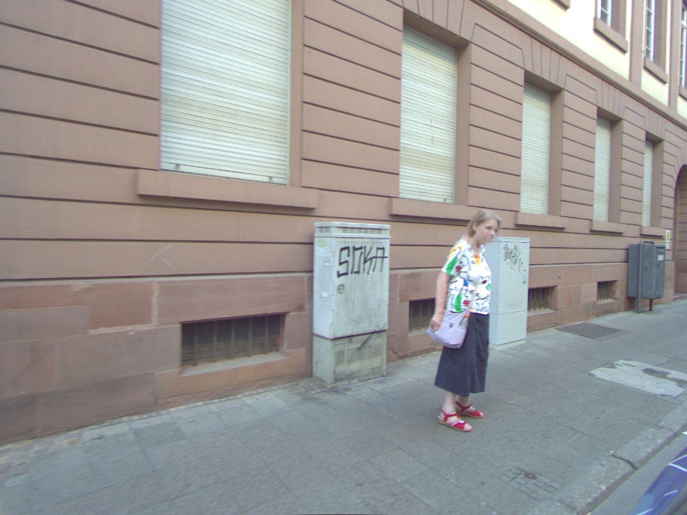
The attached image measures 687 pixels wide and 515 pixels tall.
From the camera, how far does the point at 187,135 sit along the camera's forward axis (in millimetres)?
3734

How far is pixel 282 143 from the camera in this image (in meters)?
4.34

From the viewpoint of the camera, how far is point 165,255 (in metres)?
3.41

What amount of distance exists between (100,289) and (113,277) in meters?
0.13

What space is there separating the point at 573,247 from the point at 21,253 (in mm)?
8129

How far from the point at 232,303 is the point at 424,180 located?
3.09 metres

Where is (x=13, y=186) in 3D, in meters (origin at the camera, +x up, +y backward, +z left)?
(0.45, -2.81, 2.20)

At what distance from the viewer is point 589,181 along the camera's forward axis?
8119mm

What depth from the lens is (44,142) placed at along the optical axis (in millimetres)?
2911

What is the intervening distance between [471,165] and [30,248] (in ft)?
16.6

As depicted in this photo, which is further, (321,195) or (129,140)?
(321,195)

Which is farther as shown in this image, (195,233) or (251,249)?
(251,249)

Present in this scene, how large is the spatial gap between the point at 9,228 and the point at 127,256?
74 cm

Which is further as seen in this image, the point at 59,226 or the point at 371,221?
the point at 371,221

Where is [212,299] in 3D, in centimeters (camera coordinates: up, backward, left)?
(-35, -363, 112)

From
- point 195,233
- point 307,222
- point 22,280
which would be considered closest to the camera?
point 22,280

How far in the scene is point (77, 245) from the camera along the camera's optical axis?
10.0 feet

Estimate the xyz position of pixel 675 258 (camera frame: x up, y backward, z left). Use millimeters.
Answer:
(-10, -11431, -8839)

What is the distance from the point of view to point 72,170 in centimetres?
301

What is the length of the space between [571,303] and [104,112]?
7644mm

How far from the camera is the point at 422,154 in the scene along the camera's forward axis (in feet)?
18.5

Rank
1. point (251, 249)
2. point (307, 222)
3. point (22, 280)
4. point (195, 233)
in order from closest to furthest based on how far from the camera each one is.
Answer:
point (22, 280) < point (195, 233) < point (251, 249) < point (307, 222)

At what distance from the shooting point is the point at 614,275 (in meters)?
8.88
